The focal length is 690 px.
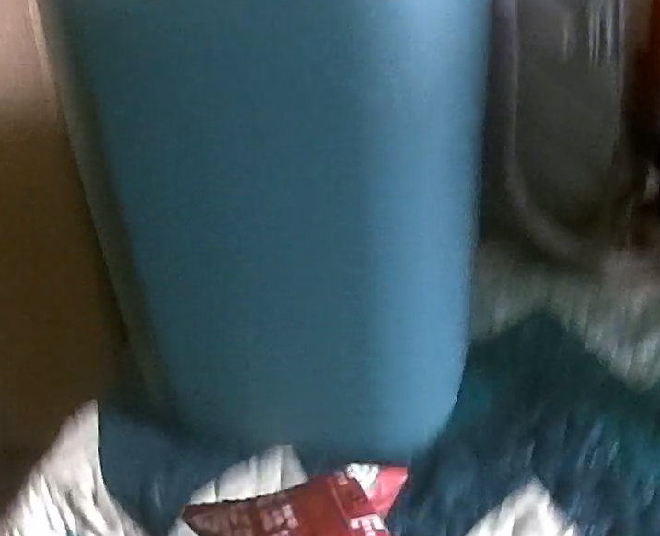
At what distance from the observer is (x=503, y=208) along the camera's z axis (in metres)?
0.57

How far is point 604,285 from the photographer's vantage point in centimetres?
54.4

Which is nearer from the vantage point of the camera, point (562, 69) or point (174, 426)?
point (174, 426)

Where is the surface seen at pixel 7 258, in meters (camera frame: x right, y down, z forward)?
(-0.436, -0.031, 0.869)

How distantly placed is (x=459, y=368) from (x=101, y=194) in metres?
0.22

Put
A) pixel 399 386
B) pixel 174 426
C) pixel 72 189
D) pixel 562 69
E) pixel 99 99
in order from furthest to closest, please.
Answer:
pixel 72 189
pixel 562 69
pixel 174 426
pixel 399 386
pixel 99 99

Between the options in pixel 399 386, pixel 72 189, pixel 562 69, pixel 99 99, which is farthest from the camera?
pixel 72 189

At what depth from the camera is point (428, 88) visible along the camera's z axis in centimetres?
28.2

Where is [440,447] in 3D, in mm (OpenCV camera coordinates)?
(64, 101, 381)

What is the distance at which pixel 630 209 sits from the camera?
0.57 metres

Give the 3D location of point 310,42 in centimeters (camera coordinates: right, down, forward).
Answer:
(-0.8, -9.2, 26.9)

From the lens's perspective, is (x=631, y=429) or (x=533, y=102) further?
(x=533, y=102)

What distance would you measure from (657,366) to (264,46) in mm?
347

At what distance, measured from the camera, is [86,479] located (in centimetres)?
39.1

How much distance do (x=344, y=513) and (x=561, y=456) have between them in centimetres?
27.4

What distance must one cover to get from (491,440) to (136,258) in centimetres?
22.4

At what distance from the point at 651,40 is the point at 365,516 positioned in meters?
0.60

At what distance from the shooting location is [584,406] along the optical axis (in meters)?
0.41

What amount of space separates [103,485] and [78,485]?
2.0cm

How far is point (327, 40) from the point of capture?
268 millimetres

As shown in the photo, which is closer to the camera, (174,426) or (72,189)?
(174,426)

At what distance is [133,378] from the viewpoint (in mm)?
464

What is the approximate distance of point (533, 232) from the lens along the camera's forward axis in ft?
1.87
